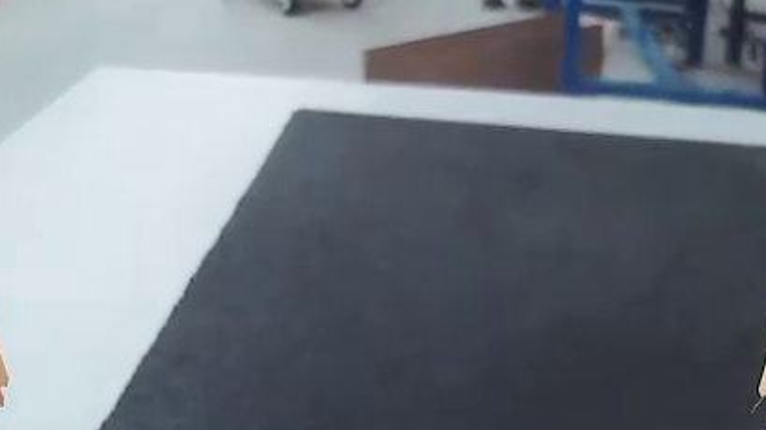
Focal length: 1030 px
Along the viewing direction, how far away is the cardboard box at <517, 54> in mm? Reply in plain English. The distance from the camera to the cardboard box at <517, 54> is 3250 millimetres.
